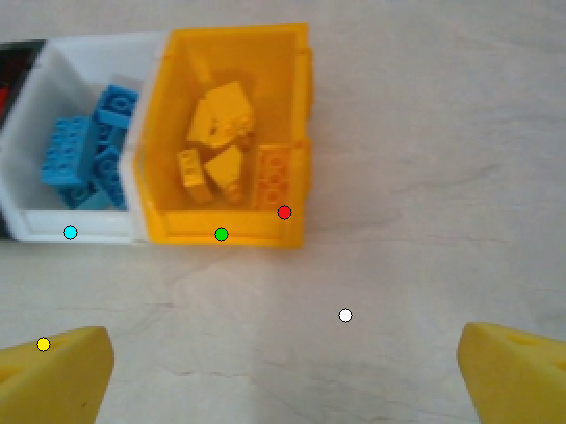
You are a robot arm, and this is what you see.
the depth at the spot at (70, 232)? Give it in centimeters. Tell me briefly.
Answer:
About 27.6 cm.
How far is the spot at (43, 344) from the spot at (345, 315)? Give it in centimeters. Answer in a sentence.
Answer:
It comes to 21.2 cm.
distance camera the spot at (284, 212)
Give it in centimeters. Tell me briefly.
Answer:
Approximately 24.8 cm.
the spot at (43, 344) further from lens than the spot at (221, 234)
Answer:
No
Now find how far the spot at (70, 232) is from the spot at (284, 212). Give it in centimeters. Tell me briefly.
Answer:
Just about 17.3 cm.
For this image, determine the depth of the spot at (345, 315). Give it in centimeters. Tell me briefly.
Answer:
Roughly 25.9 cm from the viewpoint.
